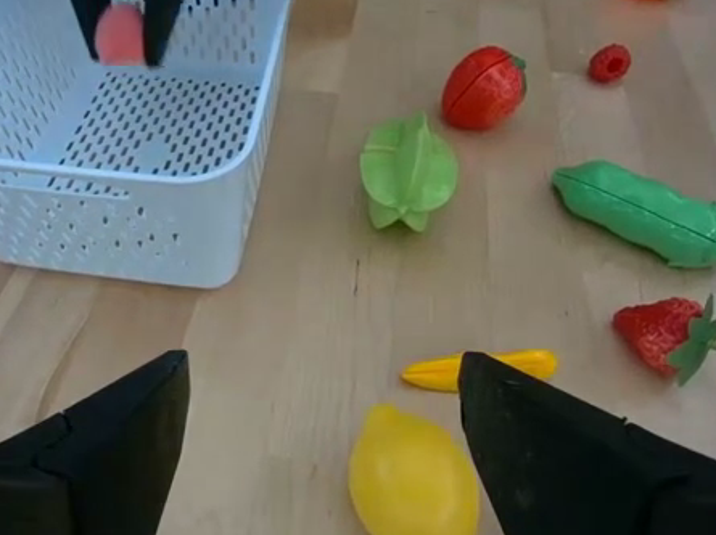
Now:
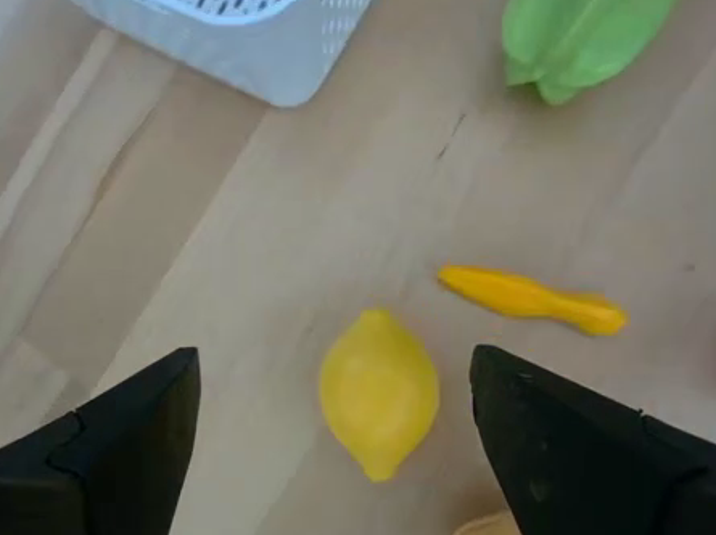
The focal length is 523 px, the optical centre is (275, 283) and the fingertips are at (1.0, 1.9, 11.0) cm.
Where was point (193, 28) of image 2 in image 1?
[153, 197]
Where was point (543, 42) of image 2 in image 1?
[397, 188]
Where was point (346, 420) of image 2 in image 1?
[405, 517]
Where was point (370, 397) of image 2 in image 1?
[416, 485]
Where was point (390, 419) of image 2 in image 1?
[445, 496]
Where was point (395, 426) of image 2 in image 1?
[451, 508]
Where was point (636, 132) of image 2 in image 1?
[476, 239]
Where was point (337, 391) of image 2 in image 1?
[381, 492]
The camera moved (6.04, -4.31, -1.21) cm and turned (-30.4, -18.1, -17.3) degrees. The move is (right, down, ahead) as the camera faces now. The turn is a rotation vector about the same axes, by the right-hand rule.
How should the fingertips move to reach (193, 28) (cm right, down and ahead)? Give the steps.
In image 1: (153, 197)
Lens distortion: small
With the camera's turn undone = (153, 197) rotated by (30.4, 18.1, 17.3) degrees = (402, -162)
Disparity in x = 402 - 193 = 209 px
Pixels from centre = 402 - 275 = 127 px
Depth = (focal length × move right - pixels from centre × move ahead) / disparity = (523 × 6.04 - 127 × (-1.21)) / 209 = (3158.92 - (-153.67)) / 209 = 3312.59 / 209 = 15.8 cm
Right of the camera = (x - centre x) × depth / focal length = (193 - 275) × 15.8 / 523 = -2.5 cm
Down from the camera = (y - centre y) × depth / focal length = (28 - 283) × 15.8 / 523 = -7.7 cm
From the fingertips = (right, down, depth) - fingertips = (-2.5, -7.7, 15.8) - (1.0, 1.9, 11.0) = (-3.5, -9.6, 4.8) cm
Would closing now pinch that exact spot? no
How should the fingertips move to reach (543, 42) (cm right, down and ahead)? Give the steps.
In image 1: (397, 188)
Lens distortion: small
With the camera's turn undone = (397, 188) rotated by (30.4, 18.1, 17.3) degrees = (757, -115)
Disparity in x = 757 - 543 = 214 px
Pixels from centre = 757 - 275 = 482 px
Depth = (focal length × move right - pixels from centre × move ahead) / disparity = (523 × 6.04 - 482 × (-1.21)) / 214 = (3158.92 - (-583.22)) / 214 = 3742.14 / 214 = 17.5 cm
Right of the camera ≈ 9.1 cm
Down from the camera ≈ -8.2 cm
From the fingertips = (right, down, depth) - fingertips = (9.1, -8.2, 17.5) - (1.0, 1.9, 11.0) = (8.1, -10.1, 6.5) cm
Would closing now pinch that exact spot? no
